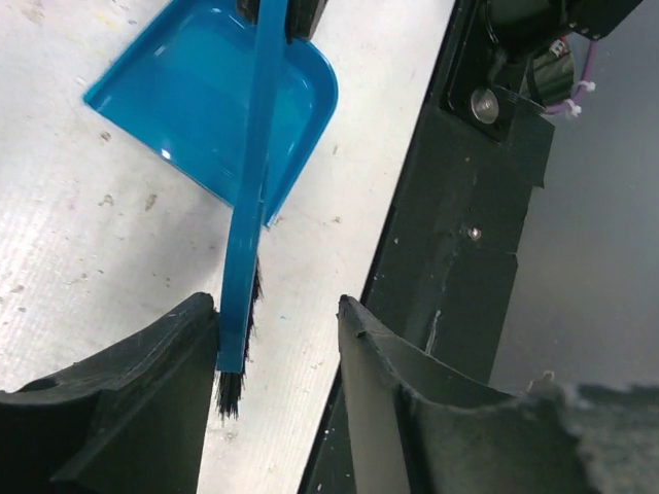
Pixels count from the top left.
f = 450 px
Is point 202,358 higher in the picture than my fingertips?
no

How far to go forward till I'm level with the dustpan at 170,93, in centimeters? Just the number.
16.2

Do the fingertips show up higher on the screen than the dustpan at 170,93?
no

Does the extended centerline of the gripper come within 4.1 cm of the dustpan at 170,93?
no

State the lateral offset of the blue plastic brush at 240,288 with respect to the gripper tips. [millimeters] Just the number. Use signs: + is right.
-10

